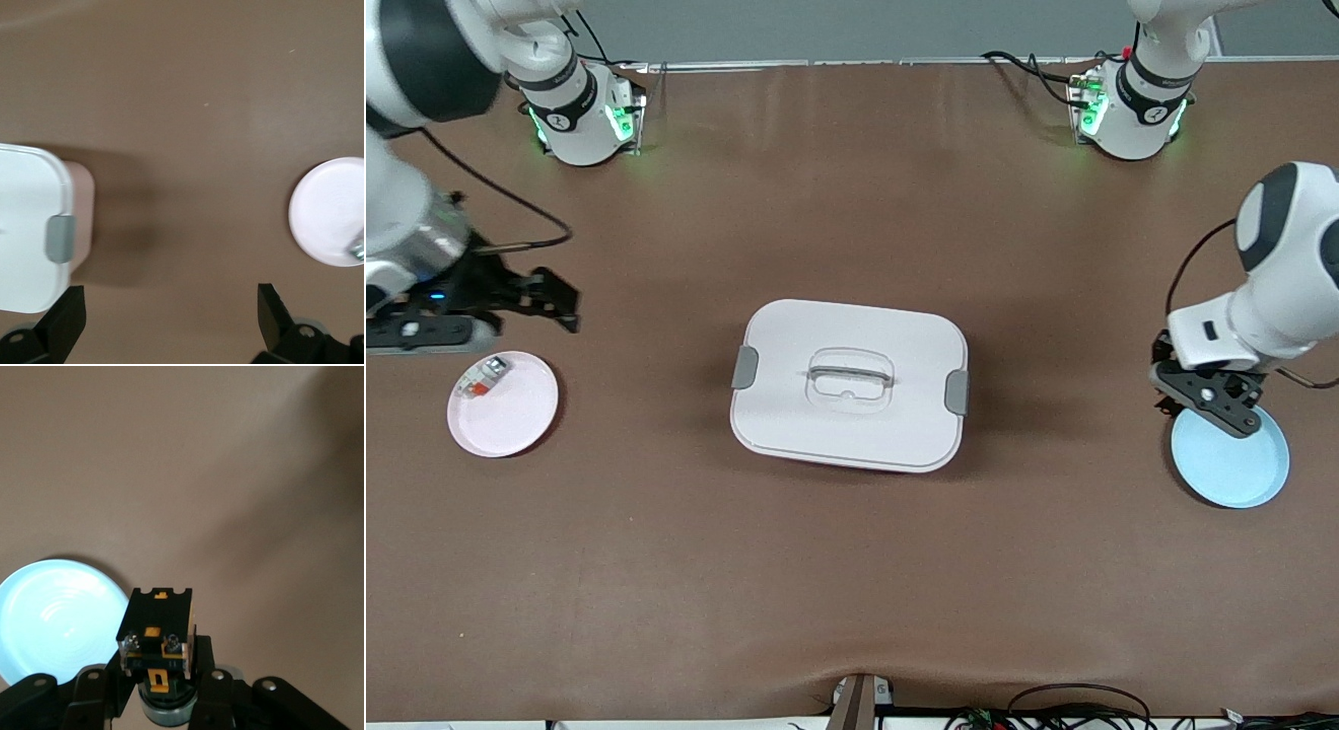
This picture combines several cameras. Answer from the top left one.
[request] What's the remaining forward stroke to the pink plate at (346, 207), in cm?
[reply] ~33.5 cm
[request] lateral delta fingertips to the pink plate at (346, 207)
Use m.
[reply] right: 0.283 m
